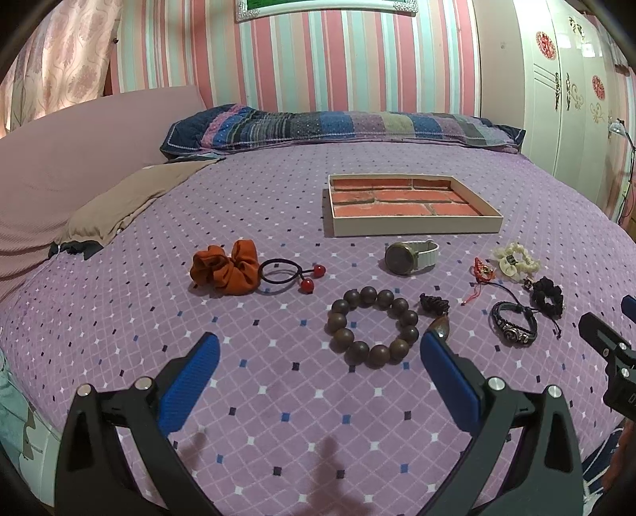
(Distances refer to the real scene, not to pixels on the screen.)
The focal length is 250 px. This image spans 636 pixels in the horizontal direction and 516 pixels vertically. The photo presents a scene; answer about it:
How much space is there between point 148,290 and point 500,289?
1.661 feet

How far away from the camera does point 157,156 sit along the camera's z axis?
1.073 metres

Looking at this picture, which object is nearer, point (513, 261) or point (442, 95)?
point (513, 261)

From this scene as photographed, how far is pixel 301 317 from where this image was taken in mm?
260

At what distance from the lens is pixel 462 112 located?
57.04 inches

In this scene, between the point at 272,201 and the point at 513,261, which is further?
the point at 272,201

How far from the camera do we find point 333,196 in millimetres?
534

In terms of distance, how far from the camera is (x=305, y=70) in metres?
1.402

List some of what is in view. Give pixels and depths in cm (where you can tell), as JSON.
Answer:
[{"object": "wooden bead bracelet", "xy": [372, 328]}, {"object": "white-strap watch", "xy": [412, 258], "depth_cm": 29.3}, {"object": "tan cloth", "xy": [131, 199], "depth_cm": 63.1}, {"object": "striped pillow", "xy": [342, 125], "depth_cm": 110.6}, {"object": "orange scrunchie", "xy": [225, 270], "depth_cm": 27.9}, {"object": "shallow tray", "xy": [413, 228], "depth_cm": 37.9}]

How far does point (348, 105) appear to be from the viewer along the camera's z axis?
61.14 inches

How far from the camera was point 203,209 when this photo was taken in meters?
0.547

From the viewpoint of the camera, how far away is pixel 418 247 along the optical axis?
334 millimetres

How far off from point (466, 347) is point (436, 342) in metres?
0.161

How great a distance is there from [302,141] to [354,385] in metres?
1.175

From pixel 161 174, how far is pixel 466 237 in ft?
3.500

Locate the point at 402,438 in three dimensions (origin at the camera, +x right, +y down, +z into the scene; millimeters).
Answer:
(70, 147, 153)

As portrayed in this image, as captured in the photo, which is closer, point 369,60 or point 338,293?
point 338,293

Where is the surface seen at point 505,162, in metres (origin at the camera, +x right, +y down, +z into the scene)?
(0.919, -0.482, 0.868)
